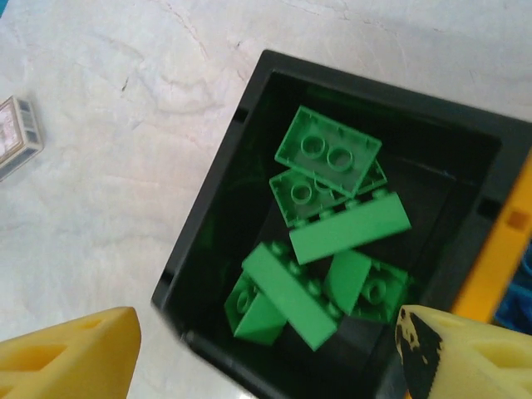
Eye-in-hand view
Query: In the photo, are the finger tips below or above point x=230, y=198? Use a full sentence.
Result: In the photo, the finger tips are below point x=230, y=198.
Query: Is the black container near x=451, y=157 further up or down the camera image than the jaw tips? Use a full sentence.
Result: The black container near x=451, y=157 is further up in the camera image.
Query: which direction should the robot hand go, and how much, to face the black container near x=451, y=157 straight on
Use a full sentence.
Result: The sideways and vertical offset from the gripper's axis to the black container is 0.092 m right and 0.020 m up.
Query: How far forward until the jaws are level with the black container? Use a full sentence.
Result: Projected onto the approach axis, the distance from the fingertips to the black container comes to 0.087 m.
